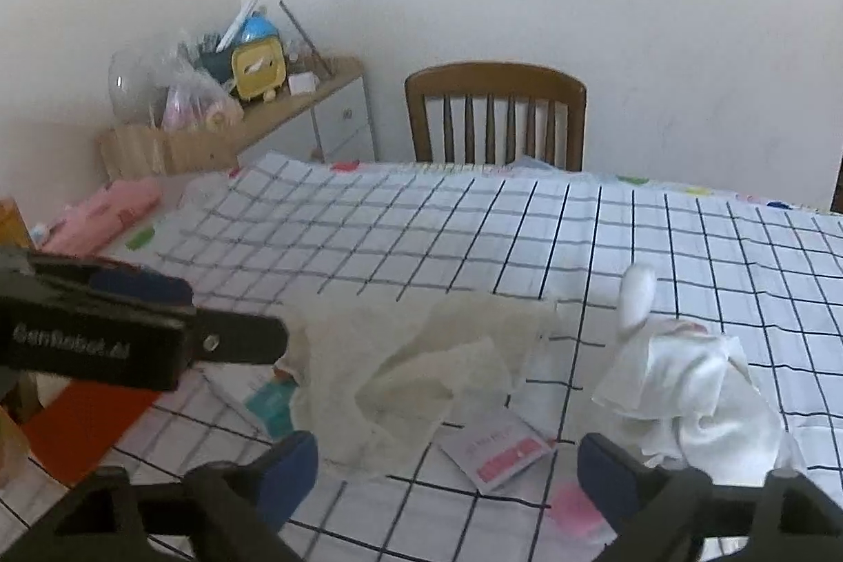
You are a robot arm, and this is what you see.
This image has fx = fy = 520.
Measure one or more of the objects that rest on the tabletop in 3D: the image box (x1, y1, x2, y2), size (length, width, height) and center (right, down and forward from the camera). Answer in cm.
1. white cloth: [278, 292, 555, 476], [21.2, 11.8, 5.0], [1.0, 4.4, 35.0] cm

